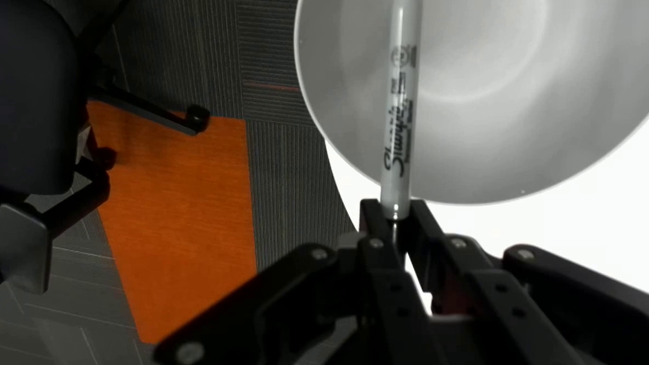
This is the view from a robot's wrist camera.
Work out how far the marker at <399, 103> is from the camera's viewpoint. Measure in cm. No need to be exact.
It's 15 centimeters away.

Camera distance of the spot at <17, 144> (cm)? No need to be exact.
Looks like 79 centimeters.

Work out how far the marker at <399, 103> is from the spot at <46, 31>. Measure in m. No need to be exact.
approx 0.74 meters

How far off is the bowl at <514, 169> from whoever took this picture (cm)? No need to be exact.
The camera is 23 centimeters from the bowl at <514, 169>.

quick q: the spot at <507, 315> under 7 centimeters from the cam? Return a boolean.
false

